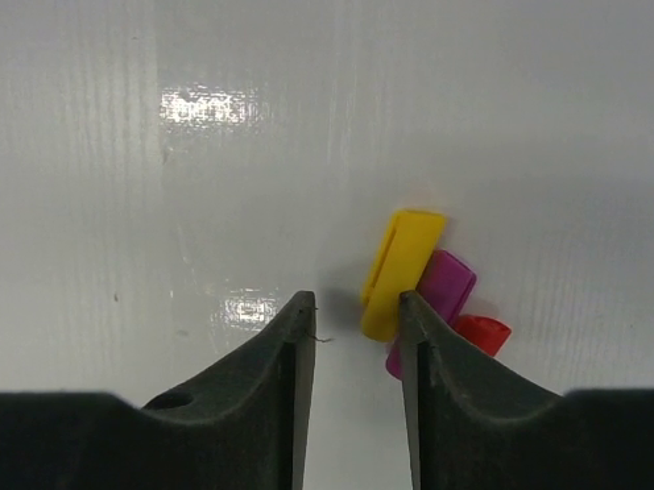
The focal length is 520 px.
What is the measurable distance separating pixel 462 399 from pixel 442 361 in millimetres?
20

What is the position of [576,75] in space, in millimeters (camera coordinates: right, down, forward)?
(67, -45, 134)

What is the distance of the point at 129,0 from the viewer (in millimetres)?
140

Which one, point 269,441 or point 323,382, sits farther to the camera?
point 323,382

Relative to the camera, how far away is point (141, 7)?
141mm

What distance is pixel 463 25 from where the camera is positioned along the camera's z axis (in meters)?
0.133

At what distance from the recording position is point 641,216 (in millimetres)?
143

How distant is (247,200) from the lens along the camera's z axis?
154mm

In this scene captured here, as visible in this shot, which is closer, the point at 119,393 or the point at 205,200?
the point at 205,200

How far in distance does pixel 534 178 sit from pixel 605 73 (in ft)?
0.108

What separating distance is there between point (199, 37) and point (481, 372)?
0.370 ft

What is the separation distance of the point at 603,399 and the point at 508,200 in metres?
0.120

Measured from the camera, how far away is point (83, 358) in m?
0.176

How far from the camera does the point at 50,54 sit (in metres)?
0.147

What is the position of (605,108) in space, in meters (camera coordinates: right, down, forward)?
(0.076, -0.037, 0.136)

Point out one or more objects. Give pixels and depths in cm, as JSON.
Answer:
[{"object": "purple cap", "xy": [448, 279], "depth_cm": 14.7}, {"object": "yellow cap", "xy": [402, 269], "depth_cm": 14.7}, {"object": "red cap", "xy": [484, 336], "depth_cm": 14.9}]

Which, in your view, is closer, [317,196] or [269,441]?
[269,441]

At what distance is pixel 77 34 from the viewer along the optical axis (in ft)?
0.474
